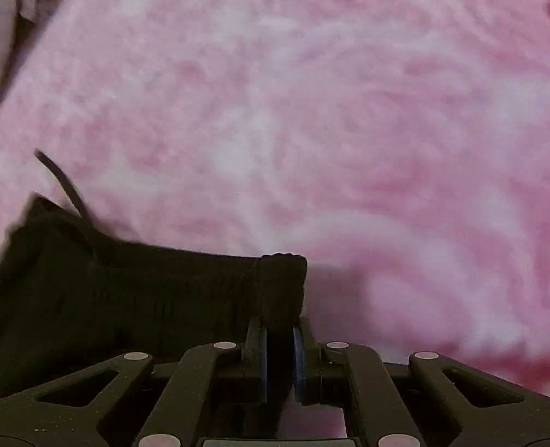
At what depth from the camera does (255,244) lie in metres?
0.213

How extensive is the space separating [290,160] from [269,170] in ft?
0.048

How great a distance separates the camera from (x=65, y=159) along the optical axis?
38.4 cm

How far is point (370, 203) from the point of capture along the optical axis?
183mm

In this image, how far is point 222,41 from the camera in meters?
0.305

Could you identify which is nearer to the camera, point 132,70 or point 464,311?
point 464,311

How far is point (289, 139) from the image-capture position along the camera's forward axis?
0.738 ft

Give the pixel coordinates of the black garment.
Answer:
[105,304]

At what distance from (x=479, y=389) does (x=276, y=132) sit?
188mm

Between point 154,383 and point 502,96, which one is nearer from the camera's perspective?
point 154,383

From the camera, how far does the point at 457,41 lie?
0.179m

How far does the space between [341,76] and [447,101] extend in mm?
65

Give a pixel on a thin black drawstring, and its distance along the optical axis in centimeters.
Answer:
[60,181], 36.6 centimeters

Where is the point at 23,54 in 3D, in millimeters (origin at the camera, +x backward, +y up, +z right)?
(-588, 305, -454)

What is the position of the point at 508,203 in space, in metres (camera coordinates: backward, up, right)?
(-0.150, 0.009, 0.097)

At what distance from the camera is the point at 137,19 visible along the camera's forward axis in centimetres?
39.1

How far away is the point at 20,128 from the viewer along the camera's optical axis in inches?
18.93

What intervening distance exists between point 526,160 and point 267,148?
14.1cm

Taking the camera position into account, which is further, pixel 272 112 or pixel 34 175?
pixel 34 175
